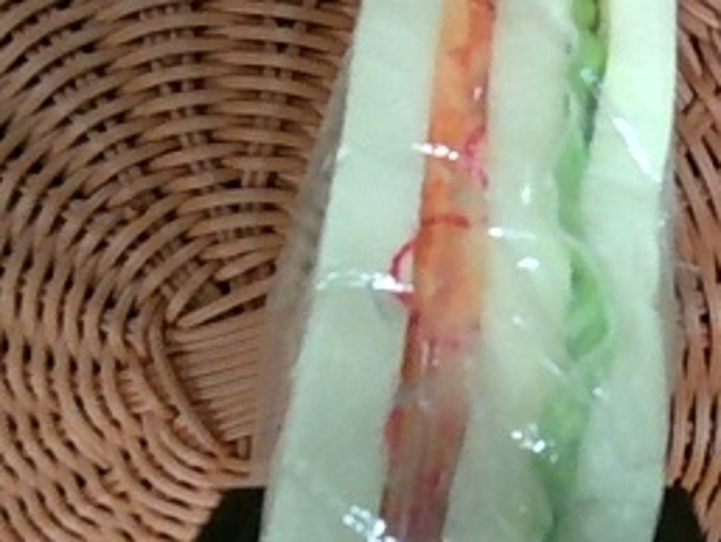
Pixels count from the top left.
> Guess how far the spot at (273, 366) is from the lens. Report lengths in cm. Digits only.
23.5
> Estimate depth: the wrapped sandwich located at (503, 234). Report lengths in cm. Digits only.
14.7
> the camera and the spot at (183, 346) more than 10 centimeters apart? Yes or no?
yes
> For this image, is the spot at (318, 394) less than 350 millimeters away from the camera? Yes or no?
yes
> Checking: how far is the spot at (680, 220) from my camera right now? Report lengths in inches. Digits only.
8.2
